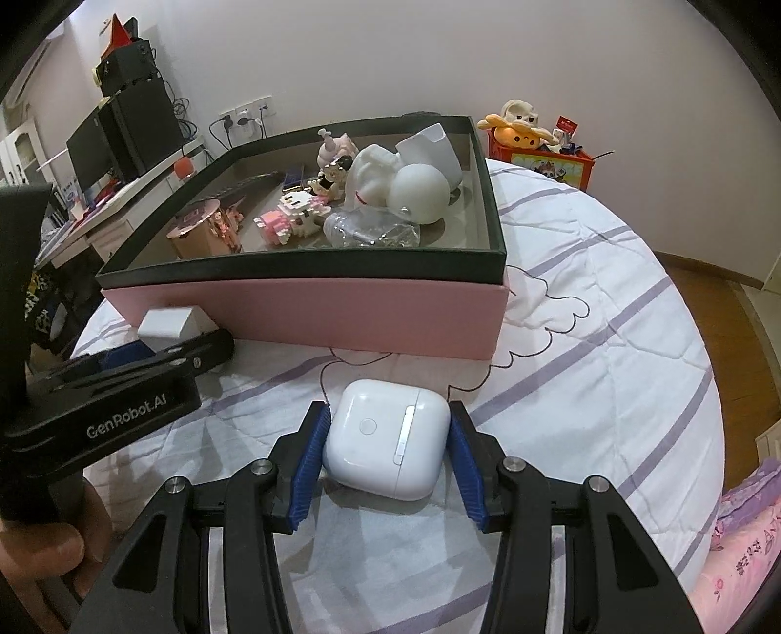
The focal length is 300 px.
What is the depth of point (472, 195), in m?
0.223
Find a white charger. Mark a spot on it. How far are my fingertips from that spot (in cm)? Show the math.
Where the fingertips would meet: at (387, 417), depth ≈ 12.9 cm
White charger: at (386, 439), depth ≈ 9.6 cm
Ahead = object depth - fingertip depth = 9.6 - 12.9 = -3.3 cm
Right of the fingertips ≈ -0.1 cm
Down from the fingertips ≈ -0.2 cm
Straight-line distance = sqrt(ahead^2 + right^2 + down^2) = sqrt((-3.3)^2 + (-0.1)^2 + (-0.2)^2) = 3.3 cm
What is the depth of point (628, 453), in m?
0.092
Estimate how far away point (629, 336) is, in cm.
12.6
